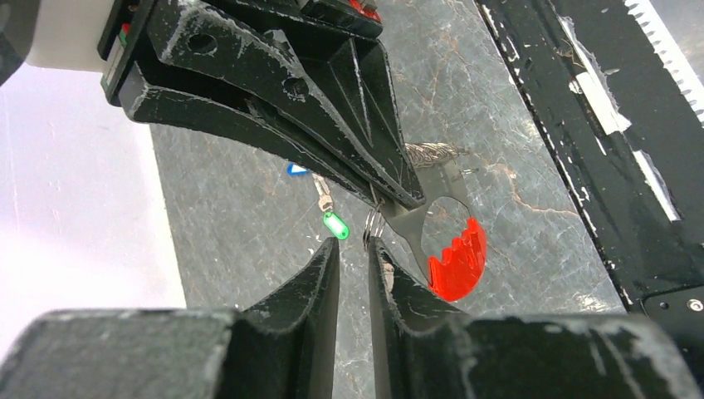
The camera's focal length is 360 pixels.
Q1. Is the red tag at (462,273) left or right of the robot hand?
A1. Right

